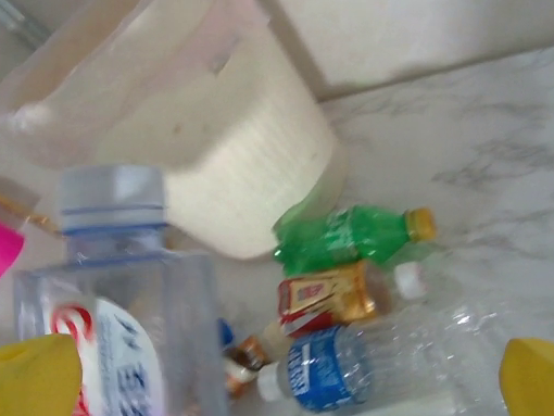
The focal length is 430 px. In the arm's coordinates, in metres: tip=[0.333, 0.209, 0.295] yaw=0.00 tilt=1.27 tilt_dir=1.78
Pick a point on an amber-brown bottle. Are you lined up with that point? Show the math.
Amber-brown bottle: pixel (326, 298)
Spot straight below the gripper: below the picture
Gap right in the picture ≈ -0.104 m
Gap up in the picture ≈ 0.159 m
Picture right, in the arm's axes = (cos(yaw), sin(yaw)) = (cos(0.00), sin(0.00)) = (1.000, 0.000)
Picture up, in the arm's axes = (-sin(yaw), cos(yaw)) = (0.000, 1.000)
Move = gap right * picture right + gap up * picture up = -0.104 * (1.000, 0.000) + 0.159 * (0.000, 1.000) = (-0.104, 0.159) m
Goal = tip + move = (0.333, 0.209) + (-0.104, 0.159) = (0.229, 0.368) m
Length of the move = sqrt((-0.104)^2 + 0.159^2) = 0.190 m
Lined up (within 0.02 m)? 0.190 >= 0.02, so no
